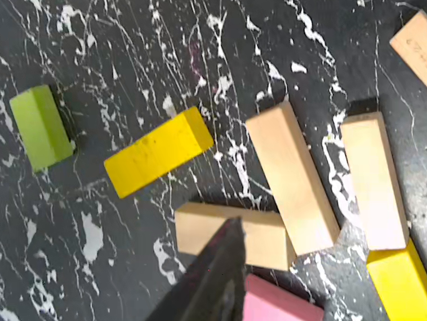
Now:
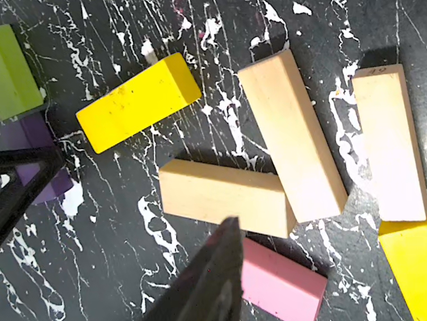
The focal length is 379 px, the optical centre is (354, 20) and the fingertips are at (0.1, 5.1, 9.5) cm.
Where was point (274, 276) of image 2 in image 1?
[277, 307]
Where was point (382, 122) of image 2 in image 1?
[367, 162]
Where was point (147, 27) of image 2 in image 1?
[169, 85]
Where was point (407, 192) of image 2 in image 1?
[390, 223]
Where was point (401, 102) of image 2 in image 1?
[381, 144]
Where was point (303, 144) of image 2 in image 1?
[300, 184]
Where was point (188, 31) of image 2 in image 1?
[204, 88]
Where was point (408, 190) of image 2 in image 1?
[391, 222]
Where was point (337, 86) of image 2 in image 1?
[329, 131]
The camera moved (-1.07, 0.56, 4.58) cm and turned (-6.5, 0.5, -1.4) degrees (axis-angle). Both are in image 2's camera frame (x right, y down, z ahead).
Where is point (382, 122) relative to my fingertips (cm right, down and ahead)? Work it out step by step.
In image 1: (367, 162)
Lens distortion: small
Without the rotation = (367, 162) rotated by (6.5, -0.5, 1.4) degrees = (360, 115)
Shift in x = 360 - 382 = -22 px
Pixels from centre = 360 - 354 = 6 px
Depth = (focal length * move right - pixels from centre * move ahead) / shift = (379 * (-1.07) - 6 * 4.58) / (-22) = (-405.53 - 27.48) / (-22) = -433.01 / (-22) = 19.7 cm
Right of the camera: about 1.5 cm
Down from the camera: about 4.9 cm
Offset = (right, down, depth) - fingertips = (1.5, 4.9, 19.7) - (0.1, 5.1, 9.5) = (1.4, -0.2, 10.2) cm
Would the fingertips close on that exact spot? no
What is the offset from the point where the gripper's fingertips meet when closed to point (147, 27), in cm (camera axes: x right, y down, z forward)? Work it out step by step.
In image 1: (169, 85)
Lens distortion: small
Without the rotation = (169, 85) rotated by (6.5, -0.5, 1.4) degrees = (166, 37)
Shift in x = 166 - 147 = 19 px
Pixels from centre = 166 - 354 = -188 px
Depth = (focal length * move right - pixels from centre * move ahead) / shift = (379 * (-1.07) - (-188) * 4.58) / 19 = (-405.53 - (-861.04)) / 19 = 455.51 / 19 = 24.0 cm
Right of the camera = (x - centre x) * depth / focal length = (147 - 354) * 24.0 / 379 = -13.1 cm
Down from the camera = (y - centre y) * depth / focal length = (27 - 20) * 24.0 / 379 = 0.4 cm
Offset = (right, down, depth) - fingertips = (-13.1, 0.4, 24.0) - (0.1, 5.1, 9.5) = (-13.2, -4.7, 14.5) cm
Would the fingertips close on that exact spot? no
